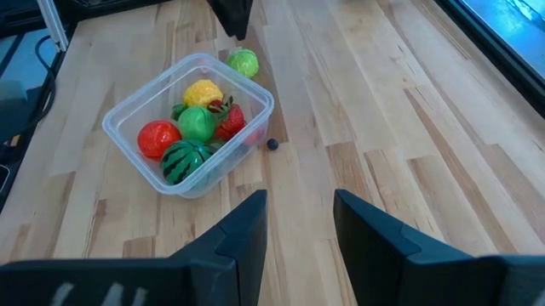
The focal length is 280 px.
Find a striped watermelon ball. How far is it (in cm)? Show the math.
Location: (188, 153)
Endpoints: (163, 174), (201, 142)
Span in the image = √((201 - 163)² + (174 - 142)²) = 50 px
Real span ≈ 5.8 cm
Distance = focal length × real span / span in the image = 280 × 5.8 / 50 = 32.5 cm
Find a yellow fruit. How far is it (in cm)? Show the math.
Location: (203, 92)
Endpoints: (184, 93), (222, 93)
Span in the image = 222 - 184 = 38 px
Real span ≈ 5.6 cm
Distance = focal length × real span / span in the image = 280 × 5.6 / 38 = 41.3 cm
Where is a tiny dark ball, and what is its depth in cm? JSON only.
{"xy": [271, 143], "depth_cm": 37.9}
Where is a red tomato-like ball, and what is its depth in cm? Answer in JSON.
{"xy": [159, 133], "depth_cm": 35.1}
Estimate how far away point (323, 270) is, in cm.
29.1
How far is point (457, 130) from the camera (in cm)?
36.5
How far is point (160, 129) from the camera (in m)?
0.35
